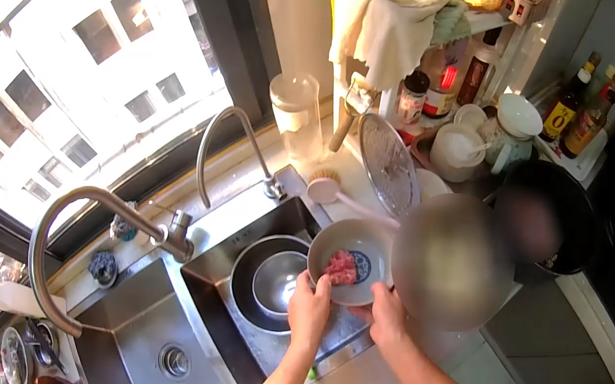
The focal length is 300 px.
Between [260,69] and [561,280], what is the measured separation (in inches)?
30.59

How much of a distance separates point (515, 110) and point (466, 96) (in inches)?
7.02

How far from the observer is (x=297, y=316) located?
404 millimetres

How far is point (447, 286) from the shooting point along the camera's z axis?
467 millimetres

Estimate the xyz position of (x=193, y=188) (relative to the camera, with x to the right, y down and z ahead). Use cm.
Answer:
(-25.5, -1.0, 64.1)

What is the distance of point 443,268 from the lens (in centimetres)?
48.3

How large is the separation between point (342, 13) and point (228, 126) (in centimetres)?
38.2

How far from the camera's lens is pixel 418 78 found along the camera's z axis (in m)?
0.566

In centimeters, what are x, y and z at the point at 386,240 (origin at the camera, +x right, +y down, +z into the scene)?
(13.8, 8.4, 51.1)

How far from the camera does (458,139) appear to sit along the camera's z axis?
1.885 feet

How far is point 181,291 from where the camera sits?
555 mm

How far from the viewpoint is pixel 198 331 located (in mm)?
515

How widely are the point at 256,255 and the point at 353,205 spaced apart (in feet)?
0.857

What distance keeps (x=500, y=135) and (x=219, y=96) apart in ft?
2.454

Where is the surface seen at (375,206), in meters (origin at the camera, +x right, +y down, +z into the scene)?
(0.136, 0.029, 0.596)

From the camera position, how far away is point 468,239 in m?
0.503

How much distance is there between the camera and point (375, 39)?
1.172 ft
